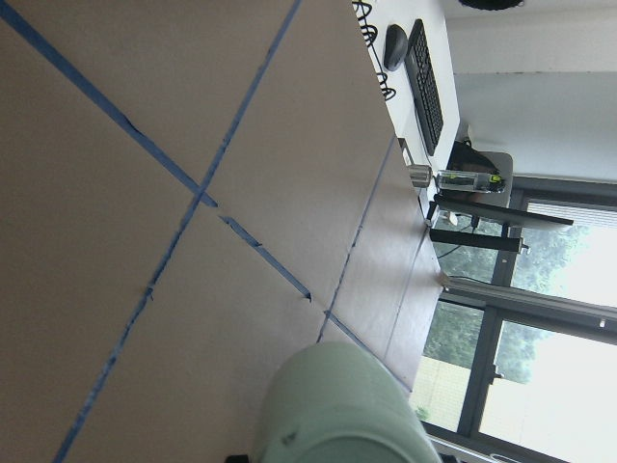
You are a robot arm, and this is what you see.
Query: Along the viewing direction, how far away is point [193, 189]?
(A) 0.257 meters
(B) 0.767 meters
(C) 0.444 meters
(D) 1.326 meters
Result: C
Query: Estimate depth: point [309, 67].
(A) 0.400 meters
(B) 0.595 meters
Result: B
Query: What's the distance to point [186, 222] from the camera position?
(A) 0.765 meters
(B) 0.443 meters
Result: B
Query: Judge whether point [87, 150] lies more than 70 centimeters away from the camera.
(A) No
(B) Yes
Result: A
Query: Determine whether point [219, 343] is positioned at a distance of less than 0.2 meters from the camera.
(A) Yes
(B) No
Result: B
